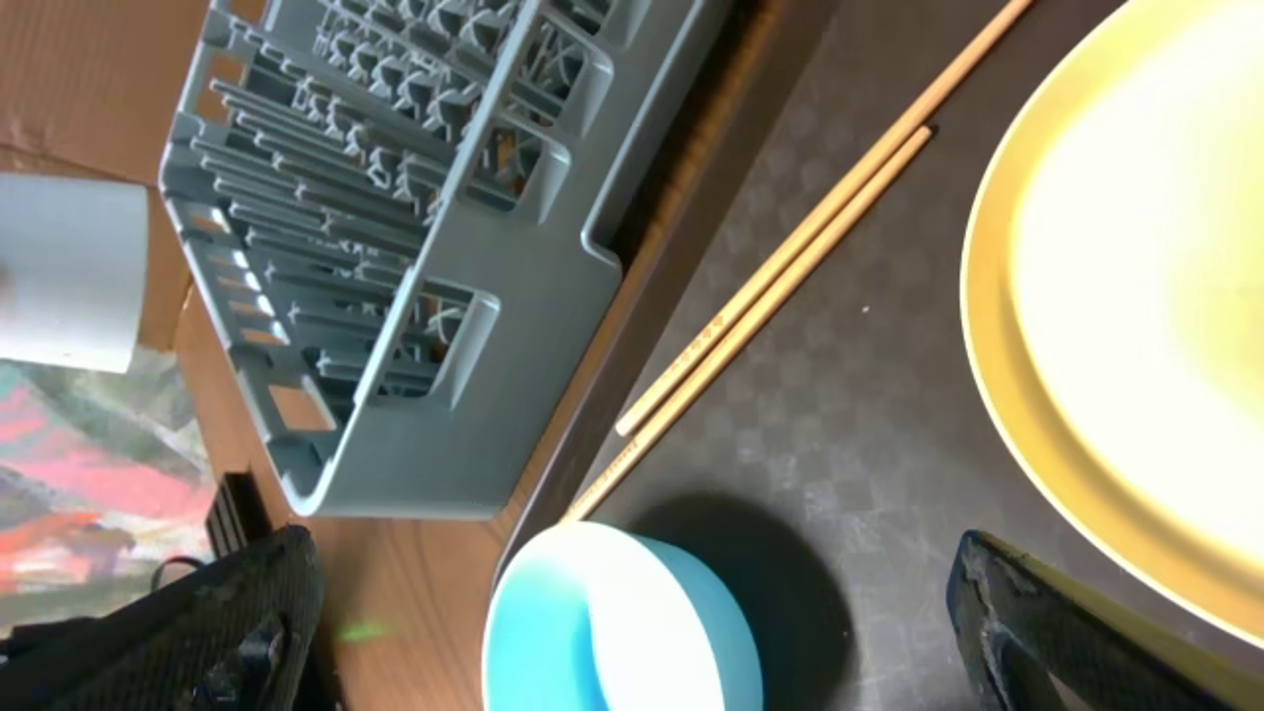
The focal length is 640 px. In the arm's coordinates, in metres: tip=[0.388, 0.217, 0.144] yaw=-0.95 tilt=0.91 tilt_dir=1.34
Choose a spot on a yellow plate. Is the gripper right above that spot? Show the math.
Yellow plate: pixel (1112, 265)
Going straight down, the gripper lands at: (928, 534)
Offset right in the image: about 0.057 m
Offset up in the image: about 0.078 m
Image right, in the arm's axes = (cos(yaw), sin(yaw)) = (cos(-0.95), sin(-0.95)) = (0.582, -0.813)
Image up, in the arm's axes = (-sin(yaw), cos(yaw)) = (0.813, 0.582)
Move = offset right * image right + offset up * image up = 0.057 * (0.582, -0.813) + 0.078 * (0.813, 0.582) = (0.097, -0.001) m
New position = tip + move = (0.388, 0.217) + (0.097, -0.001) = (0.485, 0.216) m
Distance to move = sqrt(0.097^2 + (-0.001)^2) = 0.097 m
Lined up (within 0.02 m)? 0.097 >= 0.02, so no
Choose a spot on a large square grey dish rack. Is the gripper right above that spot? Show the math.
Large square grey dish rack: pixel (401, 184)
Going straight down, the gripper lands at: (928, 534)
Offset right in the image: about -0.314 m
Offset up in the image: about 0.214 m
Image right, in the arm's axes = (cos(yaw), sin(yaw)) = (cos(-0.95), sin(-0.95)) = (0.582, -0.813)
Image up, in the arm's axes = (-sin(yaw), cos(yaw)) = (0.813, 0.582)
Move = offset right * image right + offset up * image up = -0.314 * (0.582, -0.813) + 0.214 * (0.813, 0.582) = (-0.009, 0.380) m
New position = tip + move = (0.388, 0.217) + (-0.009, 0.380) = (0.379, 0.597) m
Distance to move = sqrt((-0.009)^2 + 0.380^2) = 0.380 m
Lined up (within 0.02 m)? 0.380 >= 0.02, so no
